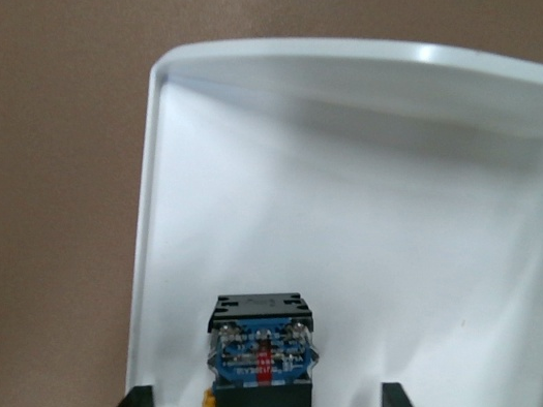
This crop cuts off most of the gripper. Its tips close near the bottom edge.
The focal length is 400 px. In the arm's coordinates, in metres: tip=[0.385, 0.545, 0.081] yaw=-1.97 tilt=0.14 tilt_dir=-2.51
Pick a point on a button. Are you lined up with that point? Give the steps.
Button: pixel (262, 396)
Where the gripper would land: (267, 392)
Gap right in the image: about -0.004 m
Gap up in the image: about 0.017 m
Image right, in the arm's axes = (cos(yaw), sin(yaw)) = (cos(-1.97), sin(-1.97)) = (-0.389, -0.921)
Image up, in the arm's axes = (-sin(yaw), cos(yaw)) = (0.921, -0.389)
Move = gap right * image right + gap up * image up = -0.004 * (-0.389, -0.921) + 0.017 * (0.921, -0.389) = (0.017, -0.003) m
Target = tip + move = (0.385, 0.545) + (0.017, -0.003) = (0.402, 0.542) m
Length of the move = sqrt(0.017^2 + (-0.003)^2) = 0.017 m
Lined up (within 0.02 m)? 0.017 < 0.02, so yes
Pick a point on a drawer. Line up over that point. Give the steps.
Drawer: pixel (374, 205)
Where the gripper would land: (267, 392)
Gap right in the image: about 0.045 m
Gap up in the image: about 0.076 m
Image right, in the arm's axes = (cos(yaw), sin(yaw)) = (cos(-1.97), sin(-1.97)) = (-0.389, -0.921)
Image up, in the arm's axes = (-sin(yaw), cos(yaw)) = (0.921, -0.389)
Move = gap right * image right + gap up * image up = 0.045 * (-0.389, -0.921) + 0.076 * (0.921, -0.389) = (0.052, -0.071) m
Target = tip + move = (0.385, 0.545) + (0.052, -0.071) = (0.437, 0.474) m
Length of the move = sqrt(0.052^2 + (-0.071)^2) = 0.088 m
Lined up before moving (within 0.02 m)? 0.088 >= 0.02, so no
